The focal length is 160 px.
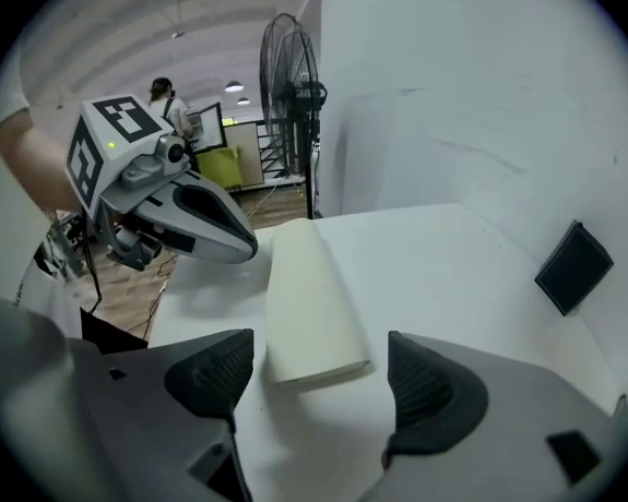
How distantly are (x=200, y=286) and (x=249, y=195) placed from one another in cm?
236.2

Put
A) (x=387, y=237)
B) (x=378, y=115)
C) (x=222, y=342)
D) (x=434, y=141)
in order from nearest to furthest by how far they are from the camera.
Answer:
(x=222, y=342) → (x=387, y=237) → (x=434, y=141) → (x=378, y=115)

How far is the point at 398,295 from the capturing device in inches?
6.32

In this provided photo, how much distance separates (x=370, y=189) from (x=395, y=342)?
811 mm

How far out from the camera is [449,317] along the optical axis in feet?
0.446

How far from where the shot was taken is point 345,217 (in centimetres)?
27.6

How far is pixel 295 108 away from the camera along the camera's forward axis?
0.671 m

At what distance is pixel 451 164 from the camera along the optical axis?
339 mm

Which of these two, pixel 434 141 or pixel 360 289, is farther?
pixel 434 141

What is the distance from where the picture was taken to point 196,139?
1328 mm

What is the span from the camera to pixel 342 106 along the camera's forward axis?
0.803 meters

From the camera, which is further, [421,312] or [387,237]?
[387,237]

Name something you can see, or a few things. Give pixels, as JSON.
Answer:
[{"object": "glasses case", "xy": [310, 302]}, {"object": "person", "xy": [165, 102]}]

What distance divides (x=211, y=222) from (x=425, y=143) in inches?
23.55

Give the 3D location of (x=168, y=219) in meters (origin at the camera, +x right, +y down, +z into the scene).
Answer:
(-0.114, -0.024, 0.104)

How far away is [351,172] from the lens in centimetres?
91.4

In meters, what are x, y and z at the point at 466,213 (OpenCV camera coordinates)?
(0.366, -0.090, 0.305)

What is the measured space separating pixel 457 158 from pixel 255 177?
2.350 m
